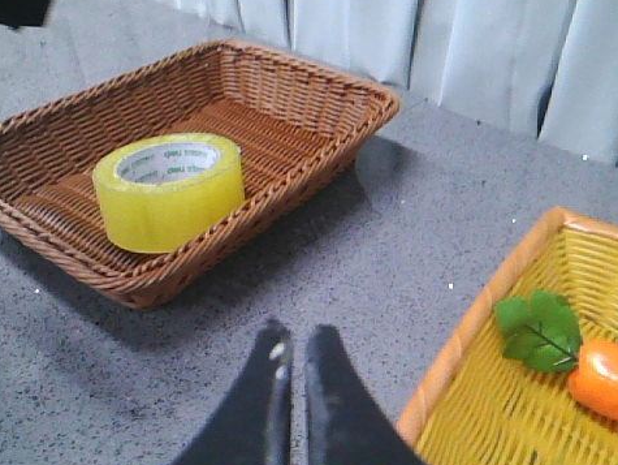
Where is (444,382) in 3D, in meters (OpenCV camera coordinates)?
(0.069, 0.076, 0.335)

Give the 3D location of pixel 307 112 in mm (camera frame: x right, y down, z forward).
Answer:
(-1, -121, 638)

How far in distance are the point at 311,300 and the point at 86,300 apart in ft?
0.53

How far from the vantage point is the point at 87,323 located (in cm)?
44.2

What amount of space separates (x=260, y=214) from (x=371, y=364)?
12.9 centimetres

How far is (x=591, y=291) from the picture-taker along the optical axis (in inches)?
17.64

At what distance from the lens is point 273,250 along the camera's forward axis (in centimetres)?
51.1

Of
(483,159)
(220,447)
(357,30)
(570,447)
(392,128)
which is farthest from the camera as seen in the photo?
(357,30)

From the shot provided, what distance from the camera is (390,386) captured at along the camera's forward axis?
1.350 feet

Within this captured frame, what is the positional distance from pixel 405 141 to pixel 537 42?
154 mm

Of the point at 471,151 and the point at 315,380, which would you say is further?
the point at 471,151

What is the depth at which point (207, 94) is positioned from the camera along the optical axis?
67.4 cm

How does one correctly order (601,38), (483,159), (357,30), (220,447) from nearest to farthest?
(220,447) → (601,38) → (483,159) → (357,30)

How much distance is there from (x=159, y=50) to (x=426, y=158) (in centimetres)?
39.7

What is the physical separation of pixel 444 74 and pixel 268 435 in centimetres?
66.1

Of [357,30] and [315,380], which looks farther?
[357,30]

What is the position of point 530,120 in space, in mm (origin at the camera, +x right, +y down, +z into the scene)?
(225, -114, 654)

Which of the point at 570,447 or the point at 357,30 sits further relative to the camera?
the point at 357,30

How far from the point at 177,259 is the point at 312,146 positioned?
0.25 m

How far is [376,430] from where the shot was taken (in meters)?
0.08

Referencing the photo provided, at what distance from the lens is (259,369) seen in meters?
0.10

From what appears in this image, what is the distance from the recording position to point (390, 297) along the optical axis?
1.559 ft

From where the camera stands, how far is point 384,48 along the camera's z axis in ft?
2.41
